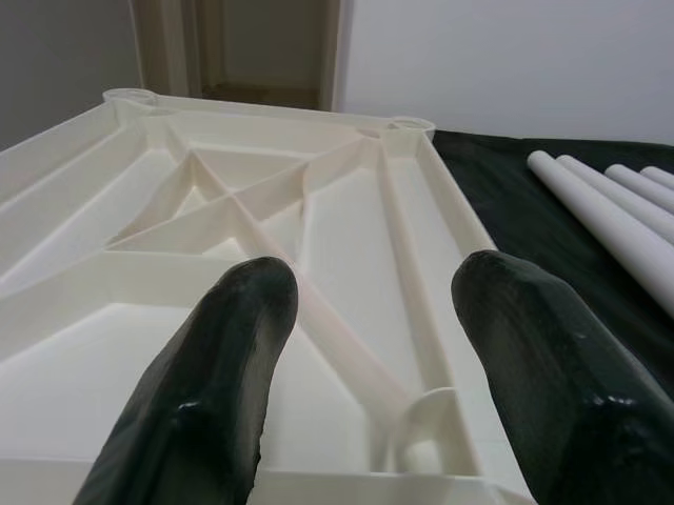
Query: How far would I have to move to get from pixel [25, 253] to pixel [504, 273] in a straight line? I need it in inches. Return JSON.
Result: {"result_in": 9.3}
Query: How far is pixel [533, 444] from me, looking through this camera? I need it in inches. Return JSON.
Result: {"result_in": 2.6}
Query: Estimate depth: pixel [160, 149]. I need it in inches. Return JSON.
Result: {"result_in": 14.3}
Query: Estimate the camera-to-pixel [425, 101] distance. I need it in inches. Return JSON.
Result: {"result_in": 20.5}
